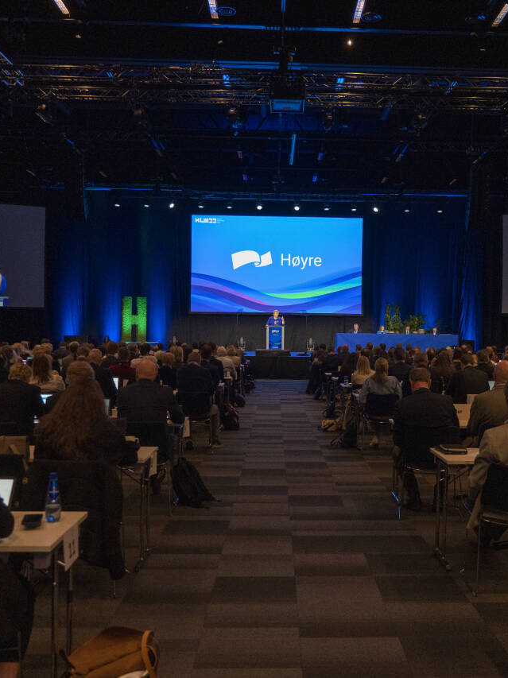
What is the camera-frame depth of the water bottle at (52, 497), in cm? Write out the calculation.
Edge pixels: (53, 472), (53, 522)
Real span parallel to the image plane ≈ 22.8 cm
Span in the image = 522 - 472 = 50 px
Focal length ≈ 720 px
Depth = focal length × real span / span in the image = 720 × 22.8 / 50 = 328.3 cm
